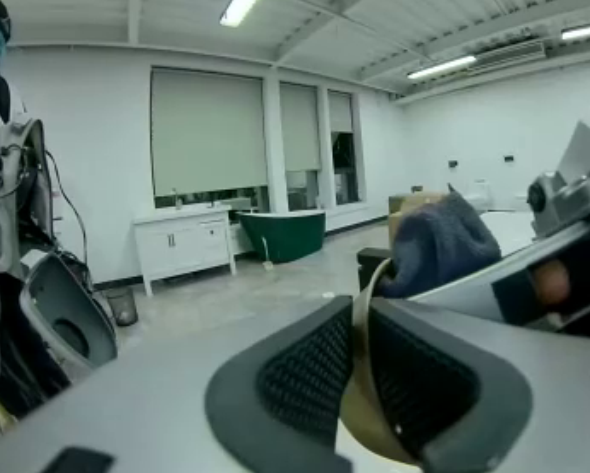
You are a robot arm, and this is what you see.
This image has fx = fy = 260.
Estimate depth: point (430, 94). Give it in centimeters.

399.5 cm

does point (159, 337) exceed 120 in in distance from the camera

no

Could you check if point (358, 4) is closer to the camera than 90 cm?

no

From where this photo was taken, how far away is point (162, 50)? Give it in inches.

104.2 in

